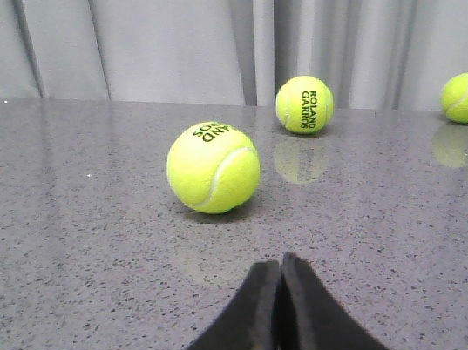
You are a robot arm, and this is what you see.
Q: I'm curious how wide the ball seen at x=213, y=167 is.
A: ~6.7 cm
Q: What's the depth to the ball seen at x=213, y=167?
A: ~29.0 cm
